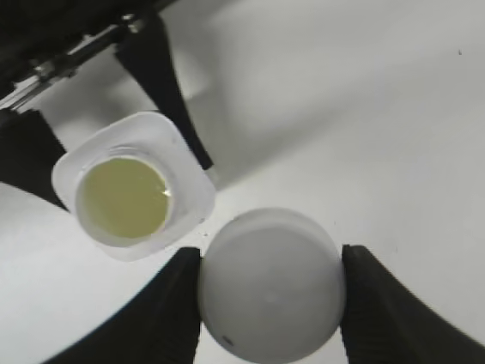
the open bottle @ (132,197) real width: 5 cm
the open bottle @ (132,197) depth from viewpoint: 16 cm
